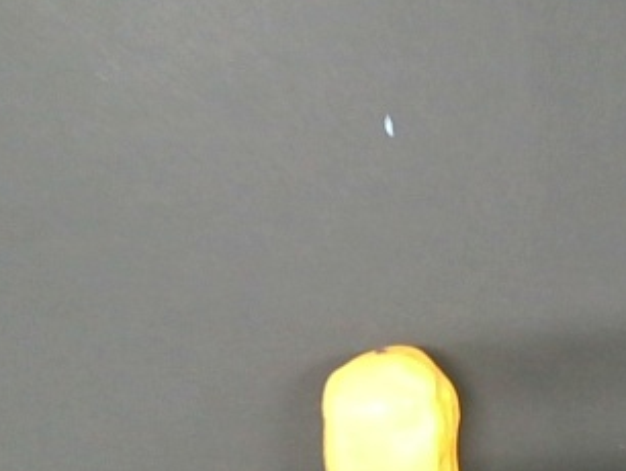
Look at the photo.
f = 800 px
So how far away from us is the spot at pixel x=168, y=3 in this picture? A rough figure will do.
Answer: 37 cm
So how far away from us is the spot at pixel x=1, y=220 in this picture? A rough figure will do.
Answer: 39 cm
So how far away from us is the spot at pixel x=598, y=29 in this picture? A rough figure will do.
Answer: 35 cm
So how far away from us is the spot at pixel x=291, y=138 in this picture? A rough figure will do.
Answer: 37 cm
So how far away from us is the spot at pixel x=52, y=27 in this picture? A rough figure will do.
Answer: 37 cm
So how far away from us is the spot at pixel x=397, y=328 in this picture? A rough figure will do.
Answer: 37 cm
